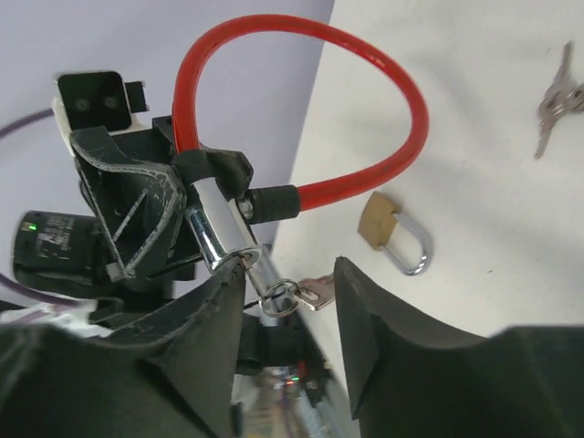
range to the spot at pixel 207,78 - 68.5cm
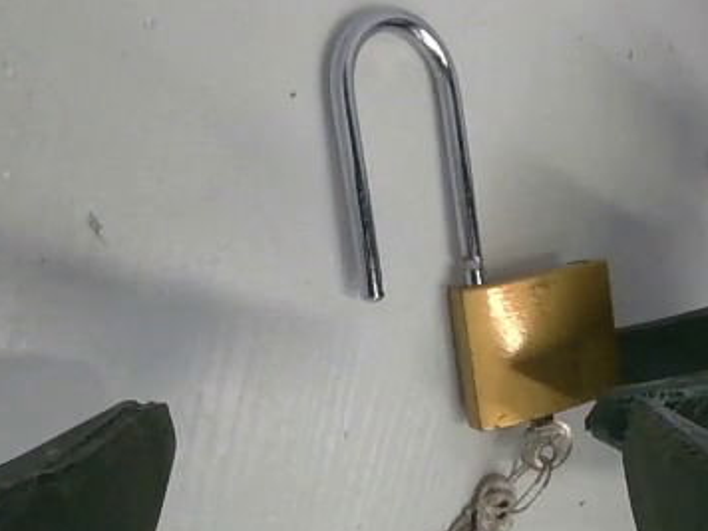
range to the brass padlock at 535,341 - 24.0cm
